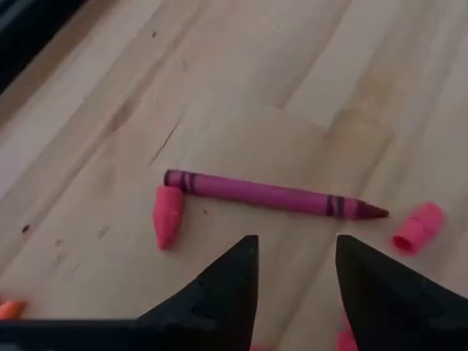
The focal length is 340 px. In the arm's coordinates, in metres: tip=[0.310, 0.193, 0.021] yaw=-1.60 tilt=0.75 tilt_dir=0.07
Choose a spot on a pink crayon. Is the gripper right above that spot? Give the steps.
Pink crayon: at (272, 195)
Spot straight below the gripper: (303, 262)
Gap right in the image ≈ -0.012 m
Gap up in the image ≈ 0.026 m
Image right, in the arm's axes = (cos(yaw), sin(yaw)) = (cos(-1.60), sin(-1.60)) = (-0.029, -1.000)
Image up, in the arm's axes = (-sin(yaw), cos(yaw)) = (1.000, -0.029)
Move = gap right * image right + gap up * image up = -0.012 * (-0.029, -1.000) + 0.026 * (1.000, -0.029) = (0.026, 0.011) m
Target = tip + move = (0.310, 0.193) + (0.026, 0.011) = (0.336, 0.204) m
Length of the move = sqrt(0.026^2 + 0.011^2) = 0.028 m
Lined up (within 0.02 m)? 0.028 >= 0.02, so no
